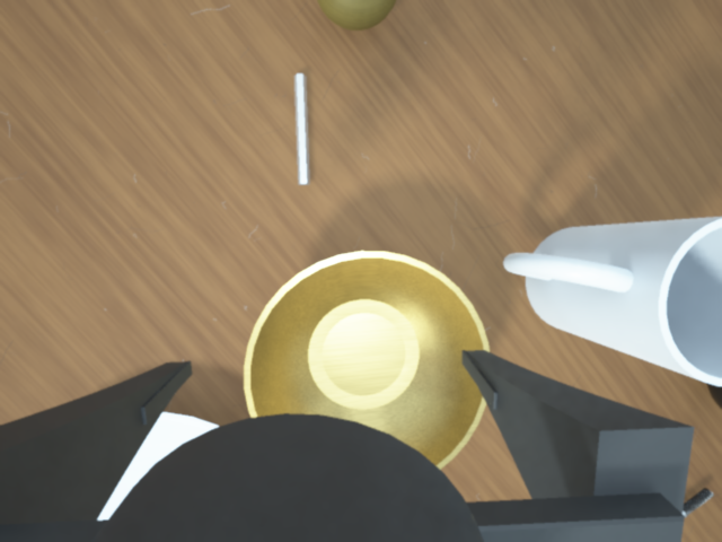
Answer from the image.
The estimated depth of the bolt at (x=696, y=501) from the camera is 25.4 cm.
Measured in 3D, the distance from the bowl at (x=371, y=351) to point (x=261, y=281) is 7.9 cm.
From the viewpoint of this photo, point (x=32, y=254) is 21.6 cm away.
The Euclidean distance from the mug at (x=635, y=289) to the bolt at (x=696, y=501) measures 21.0 cm.
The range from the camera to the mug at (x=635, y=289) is 15.5 cm.
